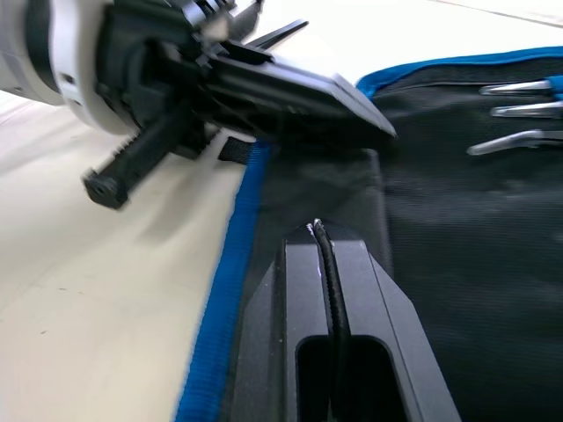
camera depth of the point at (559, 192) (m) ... 0.112
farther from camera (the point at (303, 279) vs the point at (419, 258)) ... point at (419, 258)
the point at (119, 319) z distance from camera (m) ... 0.114
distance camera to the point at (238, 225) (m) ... 0.130
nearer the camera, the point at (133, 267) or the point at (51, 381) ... point at (51, 381)
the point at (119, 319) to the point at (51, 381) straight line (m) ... 0.024
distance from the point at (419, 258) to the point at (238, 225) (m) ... 0.064
